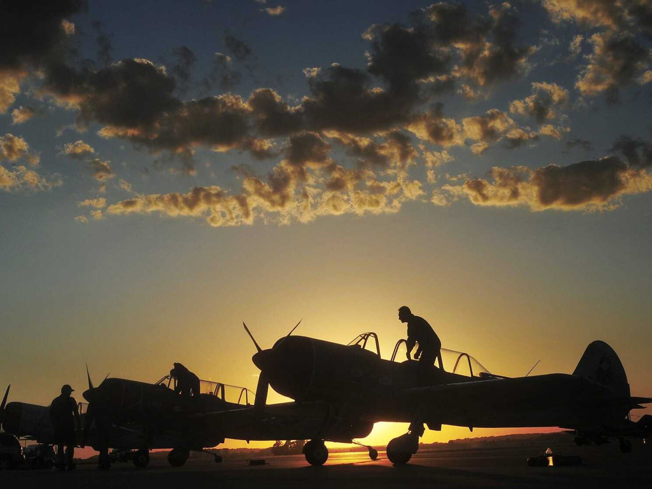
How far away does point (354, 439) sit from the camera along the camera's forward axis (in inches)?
565

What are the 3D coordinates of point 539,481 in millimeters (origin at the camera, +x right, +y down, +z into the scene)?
(2434, 2713, 6743)

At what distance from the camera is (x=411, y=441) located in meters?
11.2

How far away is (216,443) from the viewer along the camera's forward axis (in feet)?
56.8

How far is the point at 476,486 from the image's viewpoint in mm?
6170

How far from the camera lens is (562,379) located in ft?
35.5

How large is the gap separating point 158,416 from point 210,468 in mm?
3770

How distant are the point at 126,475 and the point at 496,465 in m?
6.85

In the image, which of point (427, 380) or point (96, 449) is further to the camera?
point (96, 449)

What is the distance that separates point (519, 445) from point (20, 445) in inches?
1580

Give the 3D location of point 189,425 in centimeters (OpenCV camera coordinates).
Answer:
(-399, 531, 1731)

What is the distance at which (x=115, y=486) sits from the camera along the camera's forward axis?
7.67m

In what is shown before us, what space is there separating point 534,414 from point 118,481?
8719mm

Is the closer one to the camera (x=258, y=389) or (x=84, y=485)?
(x=84, y=485)

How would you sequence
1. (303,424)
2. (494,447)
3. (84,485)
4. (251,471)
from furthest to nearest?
(494,447) > (303,424) > (251,471) > (84,485)

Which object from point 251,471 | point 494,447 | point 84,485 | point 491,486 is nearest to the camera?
point 491,486

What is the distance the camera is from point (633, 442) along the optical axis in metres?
26.1

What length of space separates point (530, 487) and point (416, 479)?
167 centimetres

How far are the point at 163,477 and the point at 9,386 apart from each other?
16.1 metres

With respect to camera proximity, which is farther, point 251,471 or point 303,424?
point 303,424

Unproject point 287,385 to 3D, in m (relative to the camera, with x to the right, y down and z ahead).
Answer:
(-0.75, 2.78, 11.62)

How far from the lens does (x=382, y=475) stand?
319 inches

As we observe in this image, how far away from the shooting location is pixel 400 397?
1197 cm
